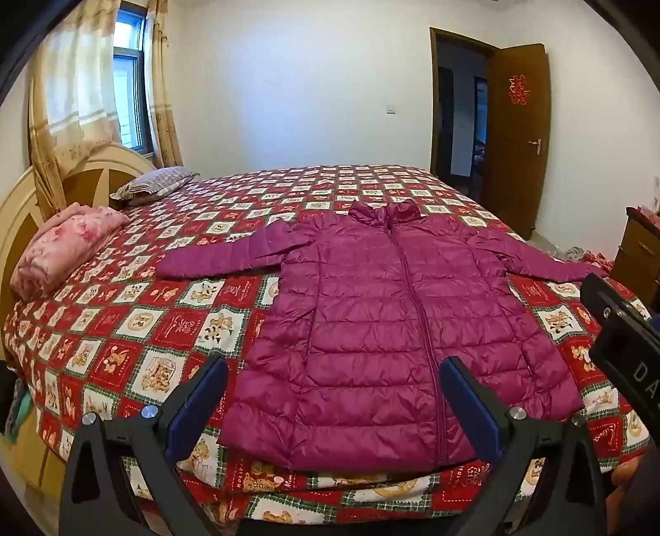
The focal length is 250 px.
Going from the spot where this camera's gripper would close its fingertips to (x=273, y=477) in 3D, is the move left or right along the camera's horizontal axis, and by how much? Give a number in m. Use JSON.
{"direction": "left", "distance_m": 0.060}

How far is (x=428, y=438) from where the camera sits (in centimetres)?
21.4

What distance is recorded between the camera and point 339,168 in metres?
1.39

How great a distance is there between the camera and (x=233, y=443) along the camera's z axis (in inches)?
8.05

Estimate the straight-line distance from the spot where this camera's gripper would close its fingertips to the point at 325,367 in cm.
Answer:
17.0

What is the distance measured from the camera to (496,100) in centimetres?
177.3

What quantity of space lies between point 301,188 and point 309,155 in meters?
1.45

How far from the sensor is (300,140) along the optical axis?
210.6 centimetres

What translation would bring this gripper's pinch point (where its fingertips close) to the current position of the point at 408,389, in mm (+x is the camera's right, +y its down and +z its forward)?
(84, 82, 125)

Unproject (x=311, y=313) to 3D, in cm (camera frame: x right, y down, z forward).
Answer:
(-3.0, 4.1, 35.4)

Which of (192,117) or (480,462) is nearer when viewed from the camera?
(480,462)

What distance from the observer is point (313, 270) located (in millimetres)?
431

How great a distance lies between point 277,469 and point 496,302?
1.267ft

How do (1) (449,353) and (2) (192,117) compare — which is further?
(2) (192,117)

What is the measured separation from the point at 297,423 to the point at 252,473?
0.08m

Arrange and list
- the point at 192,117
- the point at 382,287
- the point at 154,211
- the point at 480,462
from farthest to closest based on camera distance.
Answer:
the point at 192,117, the point at 154,211, the point at 382,287, the point at 480,462

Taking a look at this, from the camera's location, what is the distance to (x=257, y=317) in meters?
0.37

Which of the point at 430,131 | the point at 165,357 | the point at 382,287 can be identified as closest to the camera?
the point at 165,357

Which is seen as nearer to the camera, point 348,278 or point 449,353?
point 449,353

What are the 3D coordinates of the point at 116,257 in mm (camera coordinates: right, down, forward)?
(-703, -86, 599)

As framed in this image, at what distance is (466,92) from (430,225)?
4409mm

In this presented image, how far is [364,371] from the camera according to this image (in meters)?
0.28

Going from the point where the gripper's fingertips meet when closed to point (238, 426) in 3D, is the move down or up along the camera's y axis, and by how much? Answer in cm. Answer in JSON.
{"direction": "down", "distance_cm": 11.2}

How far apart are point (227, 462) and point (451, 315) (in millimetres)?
341

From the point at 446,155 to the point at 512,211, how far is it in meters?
2.11

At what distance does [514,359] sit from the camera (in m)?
0.26

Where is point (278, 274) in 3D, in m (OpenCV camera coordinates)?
(-0.100, -0.017, 0.461)
